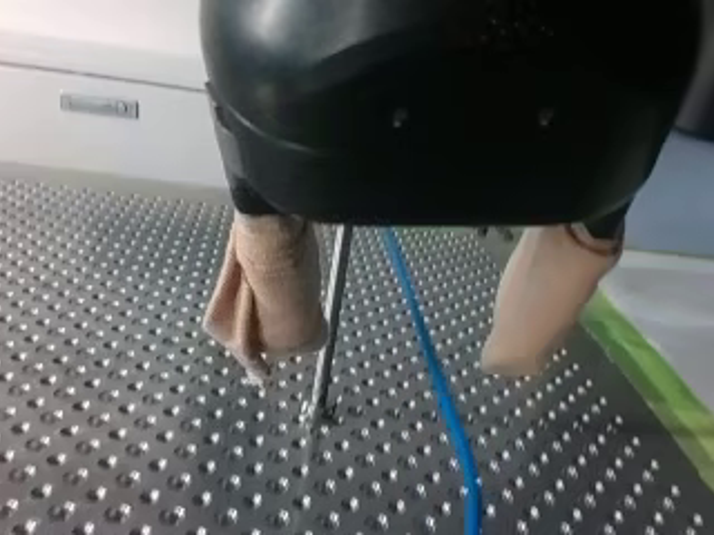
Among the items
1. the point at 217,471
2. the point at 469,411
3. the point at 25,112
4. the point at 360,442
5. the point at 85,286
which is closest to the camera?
the point at 217,471

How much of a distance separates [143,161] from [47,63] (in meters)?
0.191

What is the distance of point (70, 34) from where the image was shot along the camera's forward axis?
1250mm

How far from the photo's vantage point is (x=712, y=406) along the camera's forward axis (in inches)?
16.25

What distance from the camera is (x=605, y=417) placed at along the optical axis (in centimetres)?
37.7

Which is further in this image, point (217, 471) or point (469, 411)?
point (469, 411)

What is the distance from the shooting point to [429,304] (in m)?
0.498

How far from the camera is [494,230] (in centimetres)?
70.3

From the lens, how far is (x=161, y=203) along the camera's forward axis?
62.4 cm

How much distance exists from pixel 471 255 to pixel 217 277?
245mm

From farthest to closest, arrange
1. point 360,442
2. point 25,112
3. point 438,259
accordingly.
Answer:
point 25,112 > point 438,259 > point 360,442

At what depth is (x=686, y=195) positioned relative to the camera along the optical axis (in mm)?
920

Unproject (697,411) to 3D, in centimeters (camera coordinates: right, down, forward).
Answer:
(20.5, 8.7, 40.2)

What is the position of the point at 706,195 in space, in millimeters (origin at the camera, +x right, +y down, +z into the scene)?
(480, -100, 927)

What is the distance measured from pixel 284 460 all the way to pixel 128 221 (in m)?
0.330

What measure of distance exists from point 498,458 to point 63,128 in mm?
947

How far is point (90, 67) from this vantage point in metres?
1.044

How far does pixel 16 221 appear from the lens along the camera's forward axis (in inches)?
20.56

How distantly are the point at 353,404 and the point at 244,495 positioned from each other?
0.091 metres

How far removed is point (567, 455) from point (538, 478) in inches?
1.17

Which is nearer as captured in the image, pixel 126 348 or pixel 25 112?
pixel 126 348

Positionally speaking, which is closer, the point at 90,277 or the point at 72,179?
the point at 90,277

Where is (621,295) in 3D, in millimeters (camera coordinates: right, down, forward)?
(229, 24, 582)
